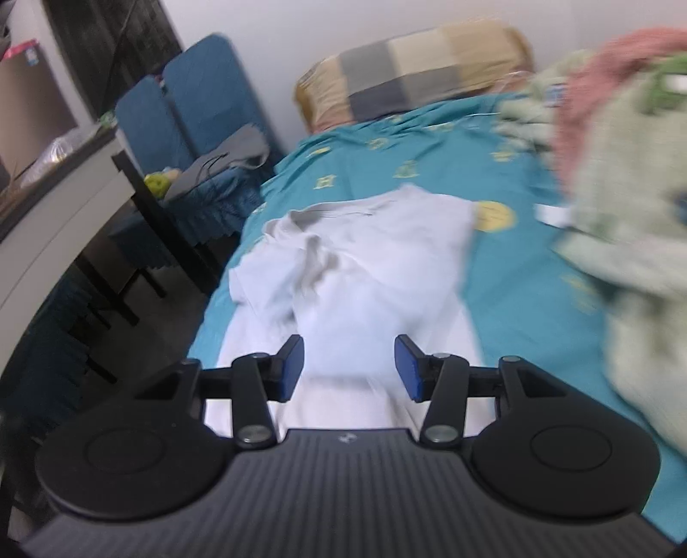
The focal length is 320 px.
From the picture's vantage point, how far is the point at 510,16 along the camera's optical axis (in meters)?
0.769

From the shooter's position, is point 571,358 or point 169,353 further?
point 169,353

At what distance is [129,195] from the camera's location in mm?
686

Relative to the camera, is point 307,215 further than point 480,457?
Yes

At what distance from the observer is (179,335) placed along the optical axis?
1157 millimetres

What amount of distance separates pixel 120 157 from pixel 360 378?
0.814 metres

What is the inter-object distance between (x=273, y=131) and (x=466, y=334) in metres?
1.273

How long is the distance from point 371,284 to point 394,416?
154 millimetres

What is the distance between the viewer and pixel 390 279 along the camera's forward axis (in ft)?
1.187

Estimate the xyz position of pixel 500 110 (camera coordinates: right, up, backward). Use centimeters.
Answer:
(34.1, 35.1, -60.2)

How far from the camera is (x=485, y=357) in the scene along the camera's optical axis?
0.890 feet

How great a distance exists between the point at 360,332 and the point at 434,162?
0.405 m

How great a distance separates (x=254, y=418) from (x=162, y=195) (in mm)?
1264

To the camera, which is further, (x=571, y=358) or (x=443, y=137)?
(x=443, y=137)

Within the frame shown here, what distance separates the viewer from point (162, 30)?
1.001m

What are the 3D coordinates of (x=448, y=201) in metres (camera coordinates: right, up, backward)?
(0.140, 0.090, -0.430)

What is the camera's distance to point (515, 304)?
0.308 meters

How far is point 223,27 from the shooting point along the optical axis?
95.7 centimetres

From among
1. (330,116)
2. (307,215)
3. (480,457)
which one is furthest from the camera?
(330,116)

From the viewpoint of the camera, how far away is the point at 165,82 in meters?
1.075

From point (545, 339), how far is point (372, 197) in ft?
1.188

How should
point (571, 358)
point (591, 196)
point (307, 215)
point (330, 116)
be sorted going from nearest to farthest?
point (571, 358)
point (591, 196)
point (307, 215)
point (330, 116)

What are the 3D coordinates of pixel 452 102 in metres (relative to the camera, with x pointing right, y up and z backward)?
(0.262, 0.415, -0.708)
